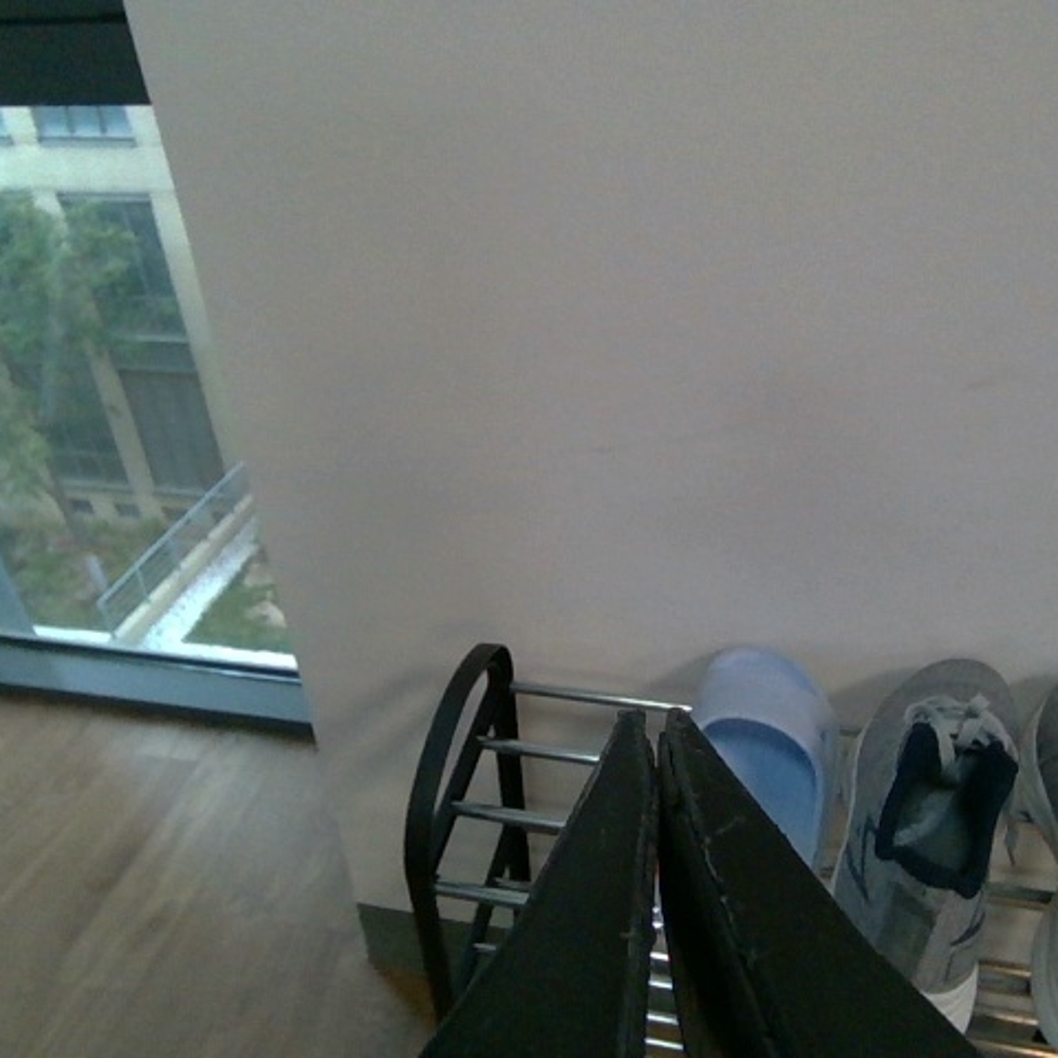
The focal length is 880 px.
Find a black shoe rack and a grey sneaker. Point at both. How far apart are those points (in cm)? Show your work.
Black shoe rack: pixel (499, 695), depth ≈ 63.5 cm
Grey sneaker: pixel (933, 754), depth ≈ 46.6 cm
Offset in the image plane ≈ 24.7 cm
Depth offset = 63.5 − 46.6 = 16.9 cm
Distance = √(offset in the image plane² + depth offset²) = √(24.7² + 16.9²) = 29.9 cm
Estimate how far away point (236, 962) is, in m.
1.030
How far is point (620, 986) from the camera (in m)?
0.061
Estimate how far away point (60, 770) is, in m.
1.295
